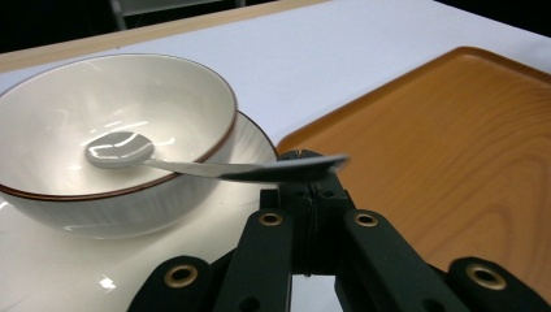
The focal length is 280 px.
Point to a plate. [252, 138]
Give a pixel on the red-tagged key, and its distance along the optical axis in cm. I don't see the red-tagged key anywhere in the frame.
what is distance of the metal spoon near [122, 152] to the camera roughly 17.1 centimetres
